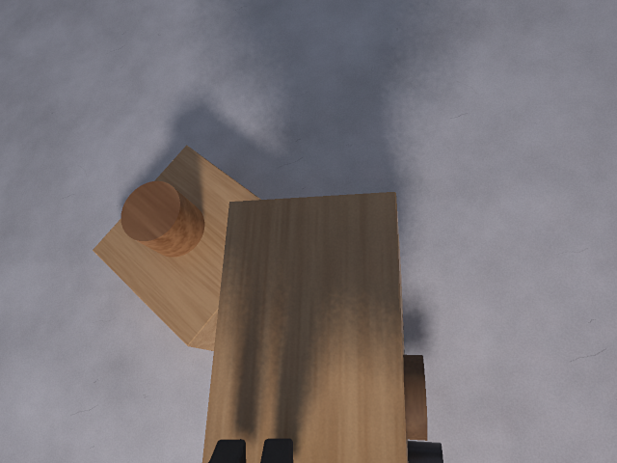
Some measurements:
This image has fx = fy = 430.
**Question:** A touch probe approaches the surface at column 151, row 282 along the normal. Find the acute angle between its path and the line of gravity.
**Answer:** around 0 deg

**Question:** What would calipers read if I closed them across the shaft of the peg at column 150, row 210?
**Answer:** around 3.4 cm

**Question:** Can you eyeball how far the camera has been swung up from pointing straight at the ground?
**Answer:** around 23 deg

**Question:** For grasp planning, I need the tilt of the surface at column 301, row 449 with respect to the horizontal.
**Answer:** around 0 deg

